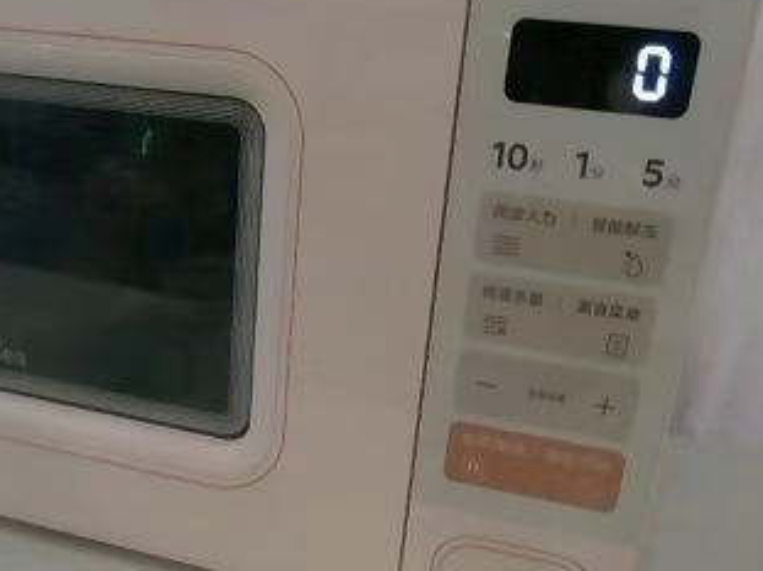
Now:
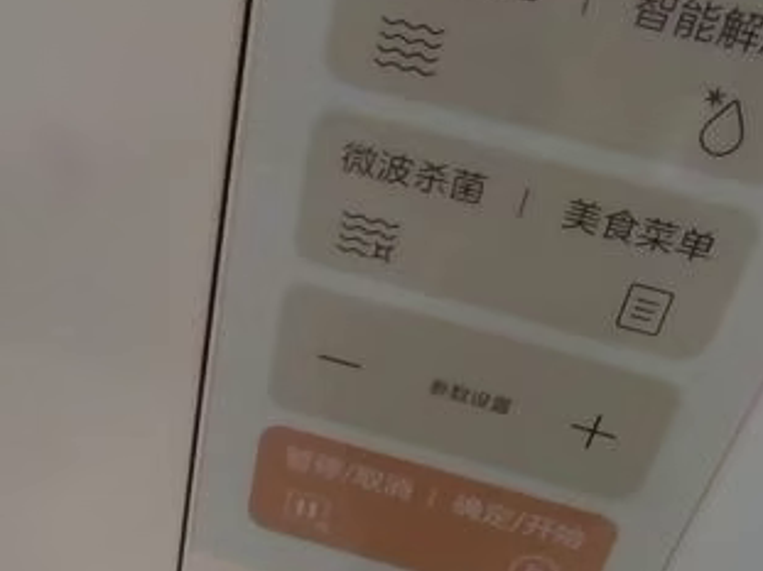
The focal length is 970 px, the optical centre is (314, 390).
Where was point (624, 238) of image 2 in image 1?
[603, 314]
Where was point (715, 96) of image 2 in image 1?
[628, 254]
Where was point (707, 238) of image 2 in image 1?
[637, 311]
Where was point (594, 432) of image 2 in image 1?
[606, 407]
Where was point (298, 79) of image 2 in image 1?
[462, 262]
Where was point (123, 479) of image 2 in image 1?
[379, 463]
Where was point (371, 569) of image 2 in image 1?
[507, 498]
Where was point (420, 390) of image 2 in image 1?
[524, 395]
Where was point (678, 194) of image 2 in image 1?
[621, 294]
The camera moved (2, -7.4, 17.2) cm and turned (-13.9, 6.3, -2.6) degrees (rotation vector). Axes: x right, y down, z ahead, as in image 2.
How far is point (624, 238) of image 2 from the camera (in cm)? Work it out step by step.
In image 1: (603, 314)
Lens distortion: small
Without the rotation = (603, 314) rotated by (13.9, -6.3, 2.6) degrees = (509, 84)
Shift in y = 84 - 238 = -154 px
Pixels from centre = 84 - 390 = -306 px
Depth = (focal length × move down - pixels from centre × move ahead) / shift = (970 × (-7.4) - (-306) × 17.2) / (-154) = (-7178 - (-5263.2)) / (-154) = -1914.8 / (-154) = 12.4 cm
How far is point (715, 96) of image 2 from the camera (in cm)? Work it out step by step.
In image 1: (628, 254)
Lens distortion: small
Without the rotation = (628, 254) rotated by (13.9, -6.3, 2.6) degrees = (541, 22)
Shift in x = 541 - 715 = -174 px
Pixels from centre = 541 - 314 = 227 px
Depth = (focal length × move right - pixels from centre × move ahead) / shift = (970 × 2 - 227 × 17.2) / (-174) = (1940 - 3904.4) / (-174) = -1964.4 / (-174) = 11.3 cm
